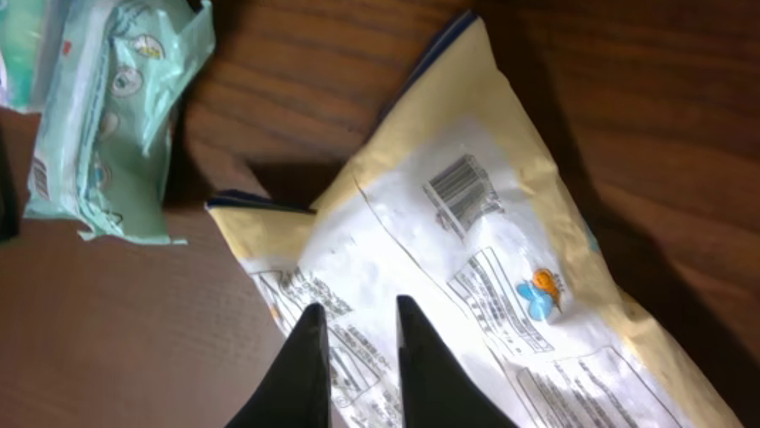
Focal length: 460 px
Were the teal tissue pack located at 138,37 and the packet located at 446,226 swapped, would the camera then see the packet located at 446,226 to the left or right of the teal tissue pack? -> left
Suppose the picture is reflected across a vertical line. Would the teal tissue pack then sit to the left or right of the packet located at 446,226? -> right
